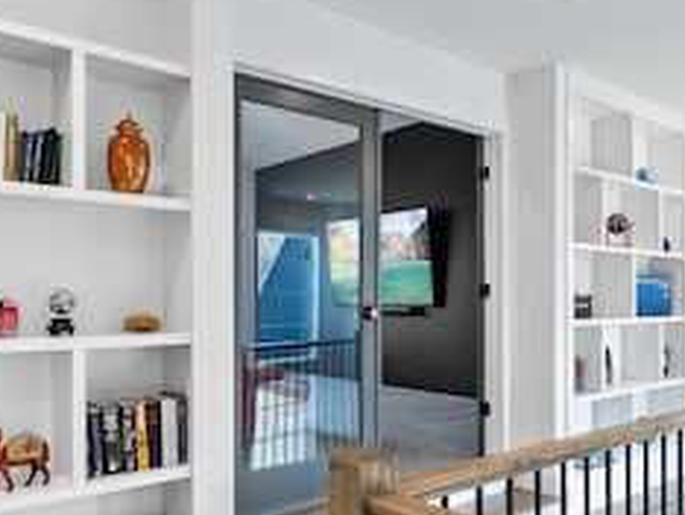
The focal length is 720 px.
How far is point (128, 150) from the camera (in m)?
2.430
